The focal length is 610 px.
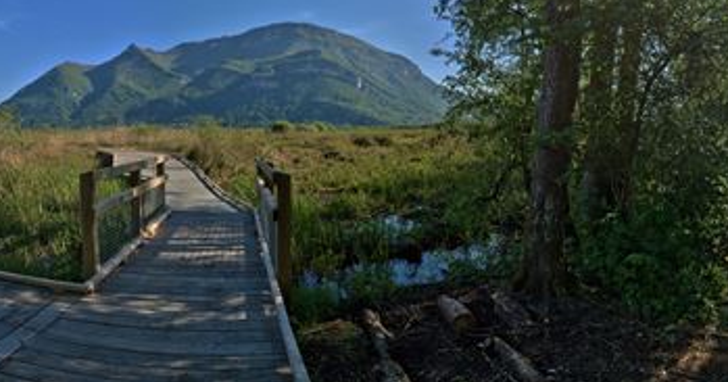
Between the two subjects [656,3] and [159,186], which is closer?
[656,3]

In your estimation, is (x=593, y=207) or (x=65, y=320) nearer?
(x=65, y=320)

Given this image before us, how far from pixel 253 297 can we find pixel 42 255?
412cm

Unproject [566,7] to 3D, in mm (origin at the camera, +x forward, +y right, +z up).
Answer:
(4851, 1582, 1459)

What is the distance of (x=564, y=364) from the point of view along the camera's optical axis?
4.62 meters

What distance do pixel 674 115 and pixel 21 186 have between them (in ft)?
38.6

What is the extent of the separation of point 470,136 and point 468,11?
1437 mm

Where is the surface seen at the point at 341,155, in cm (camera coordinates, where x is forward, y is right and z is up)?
(2330, -93, 140)

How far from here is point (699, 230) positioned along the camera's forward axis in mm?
5232

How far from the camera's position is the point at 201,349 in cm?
449

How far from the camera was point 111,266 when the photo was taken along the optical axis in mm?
6289

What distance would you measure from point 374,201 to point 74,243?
739 cm

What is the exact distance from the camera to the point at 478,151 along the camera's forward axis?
6825 mm

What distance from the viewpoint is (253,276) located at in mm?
6552

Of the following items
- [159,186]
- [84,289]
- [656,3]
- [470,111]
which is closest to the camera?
[656,3]

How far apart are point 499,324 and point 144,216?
543 cm

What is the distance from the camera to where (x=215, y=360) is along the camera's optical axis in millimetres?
4315

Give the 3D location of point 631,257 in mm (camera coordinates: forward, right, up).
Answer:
(5187, 2126, -514)

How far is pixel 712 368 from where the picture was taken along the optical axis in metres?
4.35

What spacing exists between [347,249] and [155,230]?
10.4 ft

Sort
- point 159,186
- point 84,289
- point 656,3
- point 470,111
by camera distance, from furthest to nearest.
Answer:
1. point 159,186
2. point 470,111
3. point 84,289
4. point 656,3

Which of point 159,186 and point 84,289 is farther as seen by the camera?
point 159,186

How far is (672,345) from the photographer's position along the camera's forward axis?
15.5 ft
